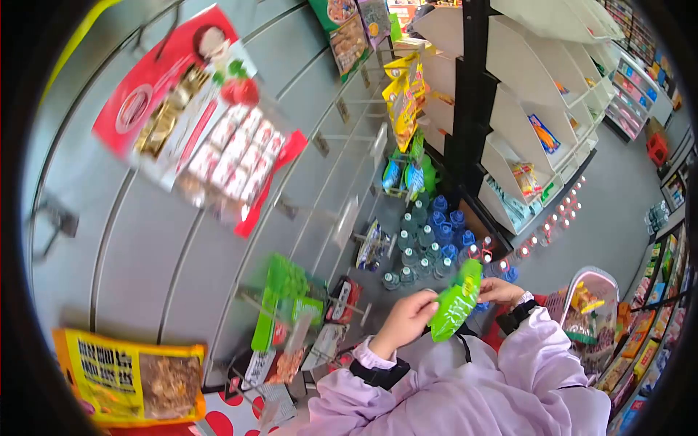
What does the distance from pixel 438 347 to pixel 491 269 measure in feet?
2.742

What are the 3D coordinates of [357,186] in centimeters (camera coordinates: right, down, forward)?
(-1.3, -7.1, 58.0)

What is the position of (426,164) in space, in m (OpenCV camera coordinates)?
(0.345, -0.263, 1.149)

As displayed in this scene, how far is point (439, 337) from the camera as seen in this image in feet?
1.107

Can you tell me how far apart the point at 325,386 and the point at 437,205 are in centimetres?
110.3

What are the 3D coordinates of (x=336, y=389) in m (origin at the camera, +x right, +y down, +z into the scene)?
(-0.037, 0.255, 0.250)

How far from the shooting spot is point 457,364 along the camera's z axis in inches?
13.01

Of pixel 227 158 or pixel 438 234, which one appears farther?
pixel 438 234

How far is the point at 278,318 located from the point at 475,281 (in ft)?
1.154

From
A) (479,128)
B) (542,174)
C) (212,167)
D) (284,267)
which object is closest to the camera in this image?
(212,167)

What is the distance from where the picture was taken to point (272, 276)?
1.061ft

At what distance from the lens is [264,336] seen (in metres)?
0.286

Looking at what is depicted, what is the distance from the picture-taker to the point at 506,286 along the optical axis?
0.396 m

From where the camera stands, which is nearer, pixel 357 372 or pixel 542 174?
pixel 357 372

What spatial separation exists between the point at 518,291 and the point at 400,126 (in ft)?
1.578

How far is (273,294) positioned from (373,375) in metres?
0.201

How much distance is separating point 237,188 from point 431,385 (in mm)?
399

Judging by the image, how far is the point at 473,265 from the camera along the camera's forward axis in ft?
1.134

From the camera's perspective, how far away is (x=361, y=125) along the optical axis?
1.677 ft

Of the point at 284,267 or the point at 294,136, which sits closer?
the point at 294,136

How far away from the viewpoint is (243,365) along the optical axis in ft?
0.913

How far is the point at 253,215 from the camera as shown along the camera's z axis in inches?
10.30

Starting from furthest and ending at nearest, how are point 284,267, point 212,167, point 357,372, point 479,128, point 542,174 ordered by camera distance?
point 542,174
point 479,128
point 284,267
point 357,372
point 212,167
